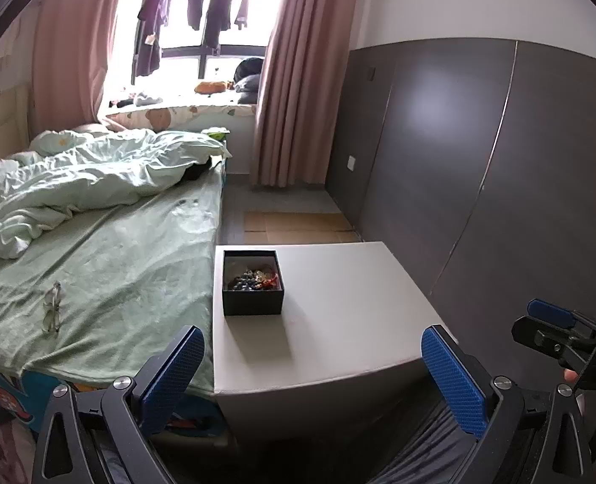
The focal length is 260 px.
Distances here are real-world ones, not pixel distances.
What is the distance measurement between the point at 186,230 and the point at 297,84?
1.400 meters

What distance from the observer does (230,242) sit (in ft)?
4.511

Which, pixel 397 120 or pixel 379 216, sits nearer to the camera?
pixel 397 120

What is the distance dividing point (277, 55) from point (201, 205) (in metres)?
1.304

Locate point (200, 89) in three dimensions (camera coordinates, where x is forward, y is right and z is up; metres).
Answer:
(2.016, -0.922, 1.432)

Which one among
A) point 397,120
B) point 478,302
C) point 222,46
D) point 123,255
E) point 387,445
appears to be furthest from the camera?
point 222,46

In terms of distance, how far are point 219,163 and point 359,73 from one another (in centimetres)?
111.3

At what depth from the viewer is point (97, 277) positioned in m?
0.433

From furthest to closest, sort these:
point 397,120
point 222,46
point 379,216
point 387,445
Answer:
point 222,46 → point 379,216 → point 397,120 → point 387,445

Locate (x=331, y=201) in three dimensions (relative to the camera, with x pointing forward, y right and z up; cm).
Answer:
(195.9, 25.4, 30.8)

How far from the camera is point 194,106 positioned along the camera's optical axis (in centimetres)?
160.2

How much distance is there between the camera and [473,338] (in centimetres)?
69.5

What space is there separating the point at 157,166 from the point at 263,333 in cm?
73.7

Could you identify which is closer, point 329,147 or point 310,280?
point 310,280

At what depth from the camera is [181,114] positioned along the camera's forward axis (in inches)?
63.03

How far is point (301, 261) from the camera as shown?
0.586 m

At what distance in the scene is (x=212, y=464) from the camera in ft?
1.201

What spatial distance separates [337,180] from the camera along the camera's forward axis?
1871mm

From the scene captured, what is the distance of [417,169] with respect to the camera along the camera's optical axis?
1.013 m

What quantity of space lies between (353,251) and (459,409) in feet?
1.915

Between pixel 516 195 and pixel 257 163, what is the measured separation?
1645mm

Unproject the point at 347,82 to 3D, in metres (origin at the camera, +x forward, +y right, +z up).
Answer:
(1.615, 0.342, 1.165)

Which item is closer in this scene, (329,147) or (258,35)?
(329,147)
